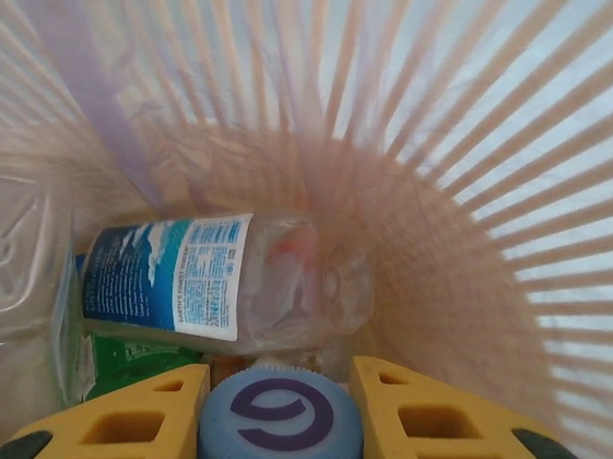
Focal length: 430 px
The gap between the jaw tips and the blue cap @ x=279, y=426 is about two centimetres.
